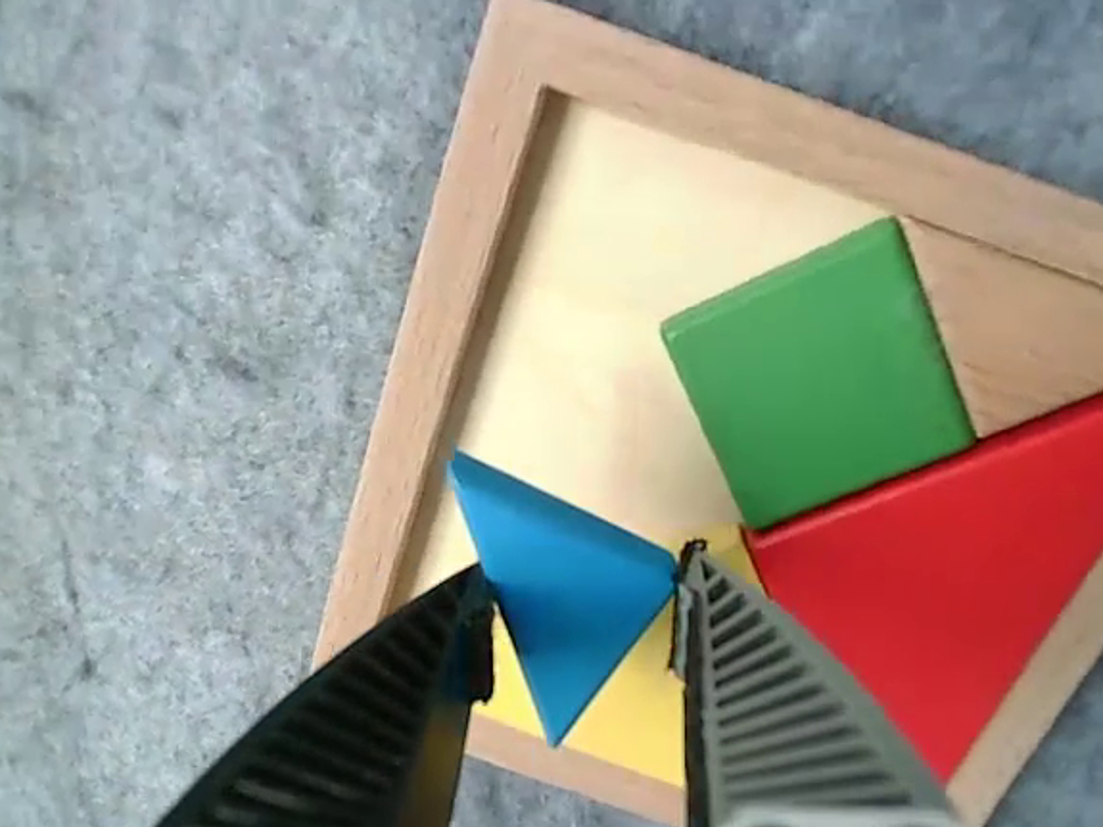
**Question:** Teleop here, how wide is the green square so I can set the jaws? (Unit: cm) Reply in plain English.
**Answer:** That'd be about 3.5 centimetres.

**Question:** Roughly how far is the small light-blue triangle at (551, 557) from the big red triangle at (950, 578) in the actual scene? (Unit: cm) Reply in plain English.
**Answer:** Just about 6.4 centimetres.

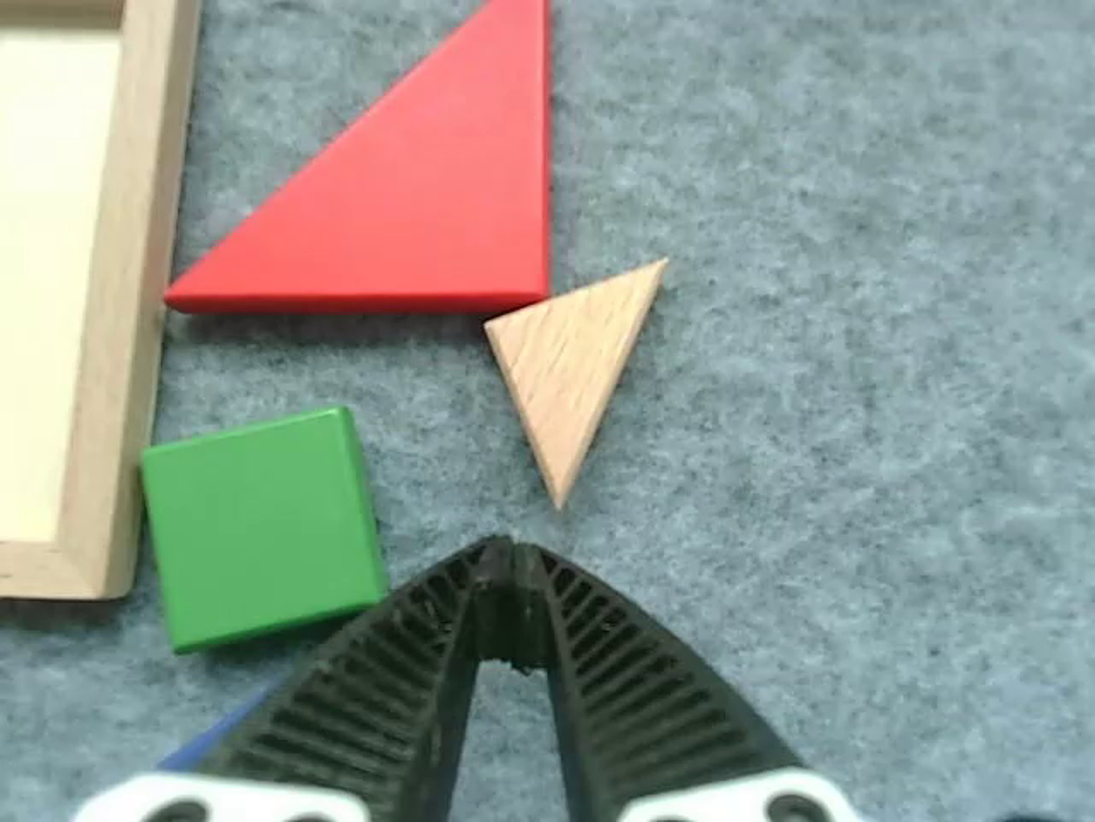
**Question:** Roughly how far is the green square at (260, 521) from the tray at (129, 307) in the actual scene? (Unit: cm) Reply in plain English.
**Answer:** Just about 4.4 centimetres.

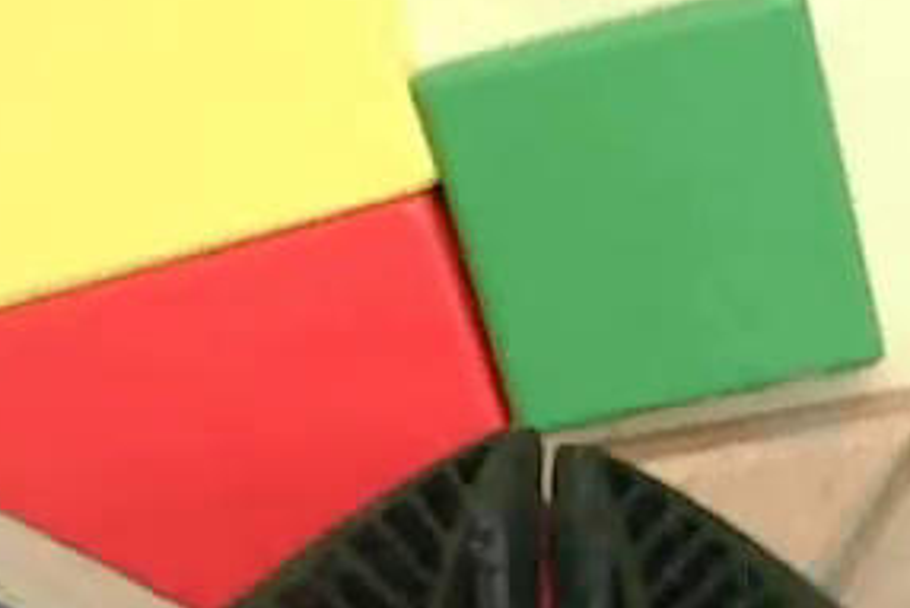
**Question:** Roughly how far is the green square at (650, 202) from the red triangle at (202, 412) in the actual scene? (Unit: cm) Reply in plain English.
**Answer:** Just about 4.8 centimetres.

